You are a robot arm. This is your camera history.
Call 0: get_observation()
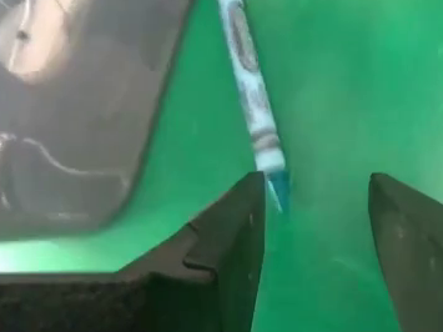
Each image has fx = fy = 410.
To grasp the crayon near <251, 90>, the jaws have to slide left.
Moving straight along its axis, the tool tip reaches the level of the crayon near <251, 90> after one inch.
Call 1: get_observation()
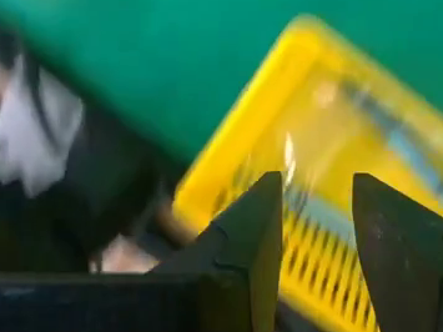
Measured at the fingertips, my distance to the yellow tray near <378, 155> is five inches.
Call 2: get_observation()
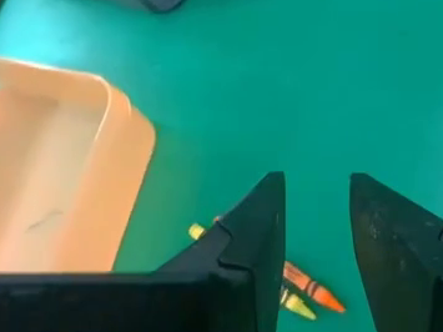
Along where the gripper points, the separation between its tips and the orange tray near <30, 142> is seven inches.
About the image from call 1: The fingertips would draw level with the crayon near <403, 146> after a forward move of four inches.
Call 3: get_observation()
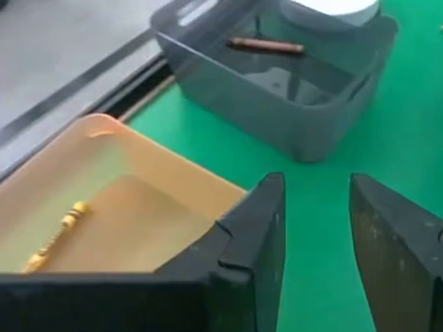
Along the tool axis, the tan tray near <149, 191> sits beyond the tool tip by eight inches.
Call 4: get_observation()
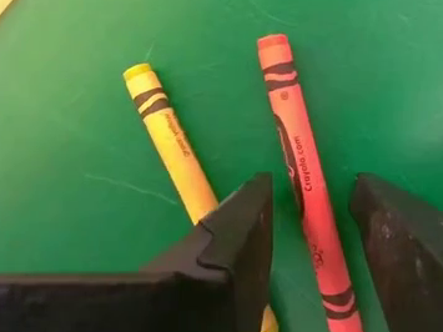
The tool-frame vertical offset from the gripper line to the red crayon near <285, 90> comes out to one inch up.
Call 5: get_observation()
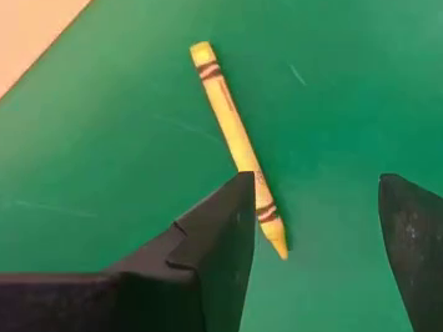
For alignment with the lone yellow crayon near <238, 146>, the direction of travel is left.
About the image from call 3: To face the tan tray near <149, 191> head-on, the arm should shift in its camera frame down.
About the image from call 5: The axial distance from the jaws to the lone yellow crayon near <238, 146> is two inches.
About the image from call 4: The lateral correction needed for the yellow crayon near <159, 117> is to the left.
